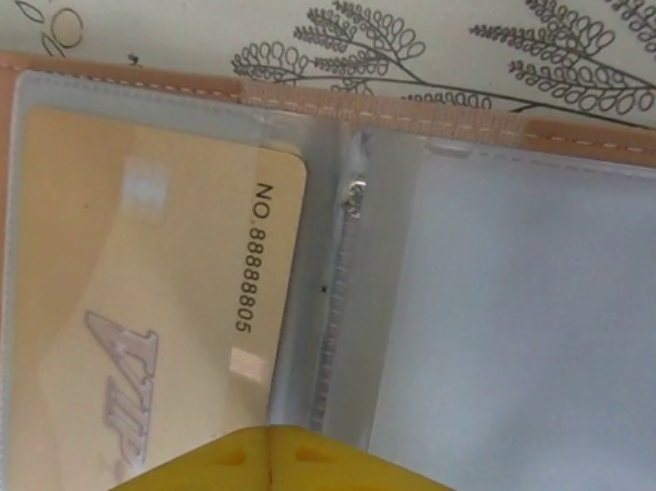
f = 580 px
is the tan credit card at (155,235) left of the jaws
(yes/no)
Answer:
Yes
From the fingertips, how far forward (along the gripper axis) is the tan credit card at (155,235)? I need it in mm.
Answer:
About 25 mm
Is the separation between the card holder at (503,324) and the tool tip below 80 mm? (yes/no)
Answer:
Yes
